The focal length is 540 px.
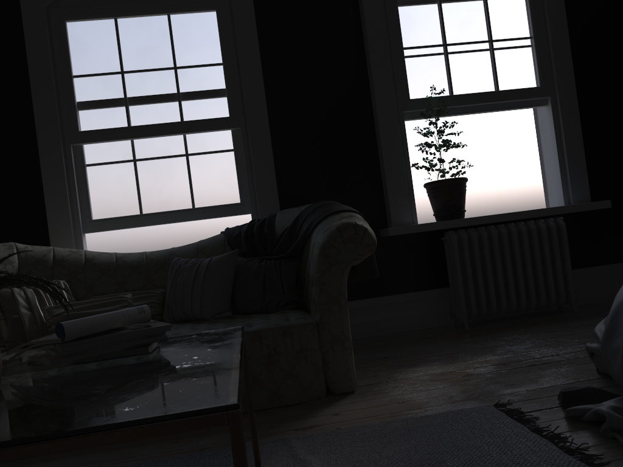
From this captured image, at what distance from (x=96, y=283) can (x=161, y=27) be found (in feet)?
7.22

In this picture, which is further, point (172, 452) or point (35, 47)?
point (35, 47)

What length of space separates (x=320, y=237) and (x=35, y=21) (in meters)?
3.09

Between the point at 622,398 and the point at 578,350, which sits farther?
the point at 578,350

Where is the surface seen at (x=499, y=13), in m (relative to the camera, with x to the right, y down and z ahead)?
(1.68, -2.07, 4.82)

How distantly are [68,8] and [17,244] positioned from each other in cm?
200

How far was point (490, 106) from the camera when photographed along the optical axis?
482 cm

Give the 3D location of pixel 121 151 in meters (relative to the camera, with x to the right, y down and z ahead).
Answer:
(-1.57, -0.77, 4.46)

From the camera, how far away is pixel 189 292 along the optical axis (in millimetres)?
3471

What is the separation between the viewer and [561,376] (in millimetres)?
2792

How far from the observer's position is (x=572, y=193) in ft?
15.8

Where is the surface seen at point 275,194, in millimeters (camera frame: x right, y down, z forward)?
(-296, -412, 4491)

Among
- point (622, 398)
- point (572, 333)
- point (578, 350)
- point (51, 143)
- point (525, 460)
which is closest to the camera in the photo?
point (525, 460)

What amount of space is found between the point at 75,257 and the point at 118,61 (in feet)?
5.59

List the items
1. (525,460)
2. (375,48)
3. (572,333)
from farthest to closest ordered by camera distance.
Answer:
(375,48)
(572,333)
(525,460)

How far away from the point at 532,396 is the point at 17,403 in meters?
2.18

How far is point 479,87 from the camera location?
478 cm

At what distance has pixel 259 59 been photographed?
4.50 metres

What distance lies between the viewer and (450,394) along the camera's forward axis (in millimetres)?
2734

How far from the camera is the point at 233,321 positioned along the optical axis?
10.5 feet

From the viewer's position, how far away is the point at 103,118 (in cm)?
440

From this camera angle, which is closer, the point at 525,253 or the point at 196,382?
the point at 196,382

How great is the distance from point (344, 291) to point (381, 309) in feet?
5.86
